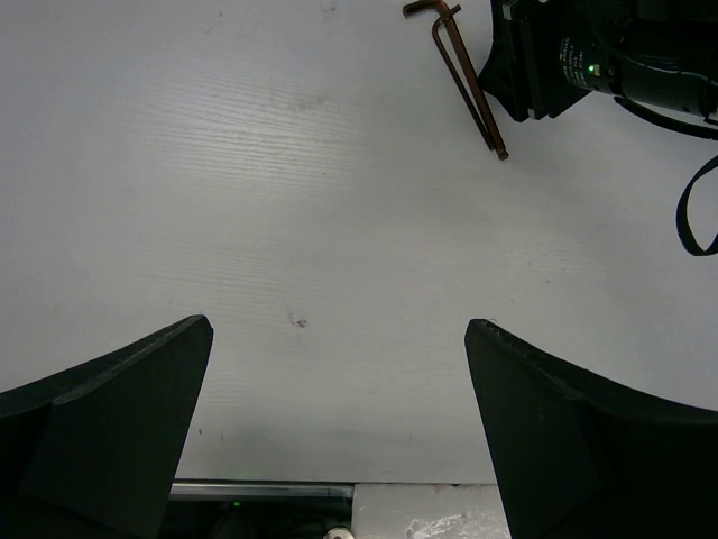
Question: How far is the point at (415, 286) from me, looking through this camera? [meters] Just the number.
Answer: 0.388

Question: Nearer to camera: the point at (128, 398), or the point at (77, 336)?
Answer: point at (128, 398)

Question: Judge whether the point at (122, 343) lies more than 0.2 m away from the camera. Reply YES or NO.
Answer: YES

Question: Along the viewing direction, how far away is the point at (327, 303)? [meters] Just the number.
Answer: 0.376

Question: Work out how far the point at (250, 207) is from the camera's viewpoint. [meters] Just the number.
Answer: 0.366

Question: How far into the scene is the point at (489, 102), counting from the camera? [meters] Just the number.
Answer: 0.396

